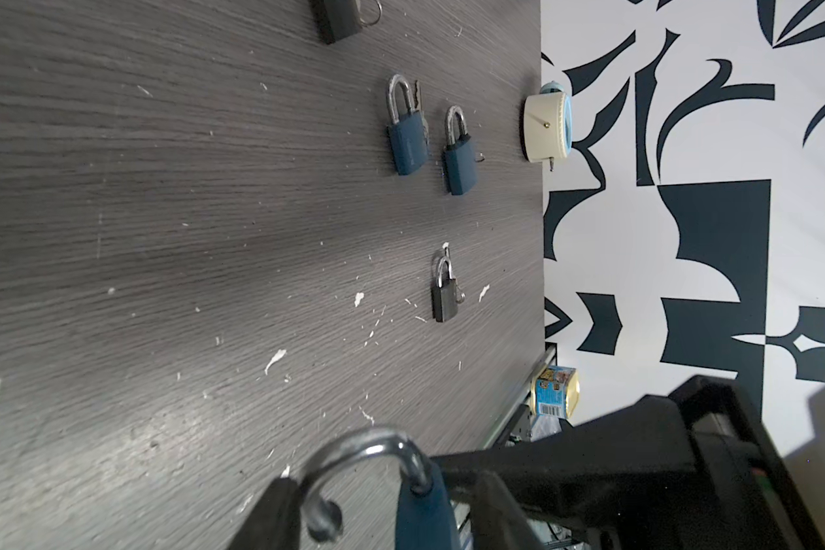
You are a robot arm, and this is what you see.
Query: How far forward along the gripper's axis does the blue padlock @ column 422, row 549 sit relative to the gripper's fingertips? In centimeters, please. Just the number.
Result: 0.5
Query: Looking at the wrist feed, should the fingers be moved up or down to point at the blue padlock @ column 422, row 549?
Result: down
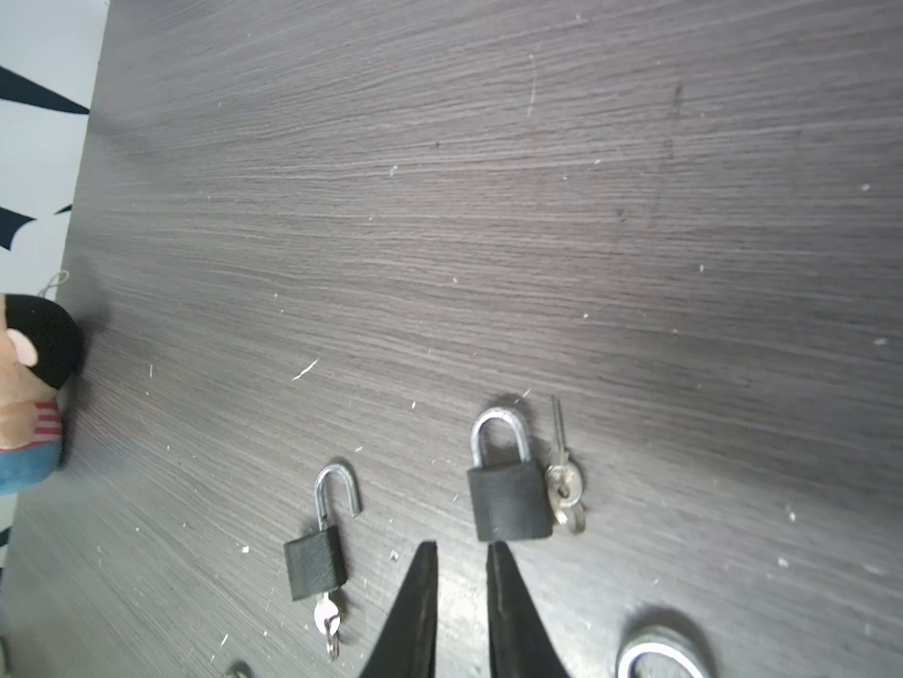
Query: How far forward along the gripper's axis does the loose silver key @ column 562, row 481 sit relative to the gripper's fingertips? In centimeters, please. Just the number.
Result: 5.4
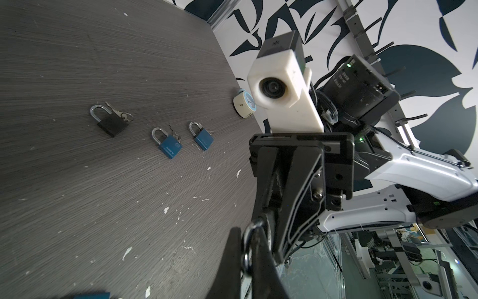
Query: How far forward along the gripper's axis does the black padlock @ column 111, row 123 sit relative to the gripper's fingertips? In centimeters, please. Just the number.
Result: 19.7
